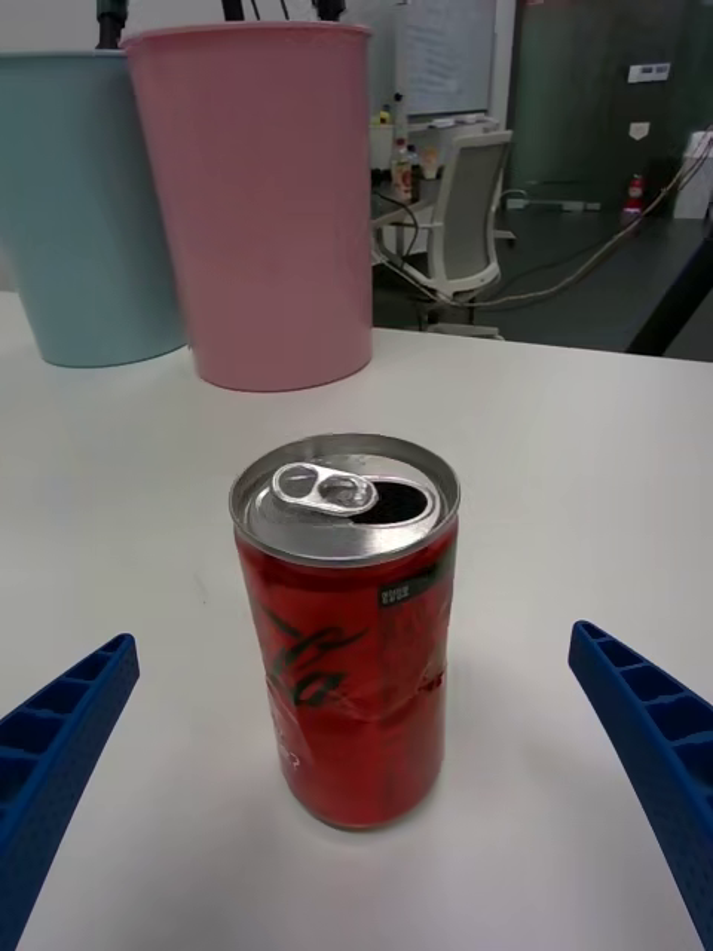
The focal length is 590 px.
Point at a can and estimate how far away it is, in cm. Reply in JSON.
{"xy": [348, 572], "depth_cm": 11.3}
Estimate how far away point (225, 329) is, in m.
0.415
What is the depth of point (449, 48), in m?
3.468
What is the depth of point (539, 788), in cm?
17.4
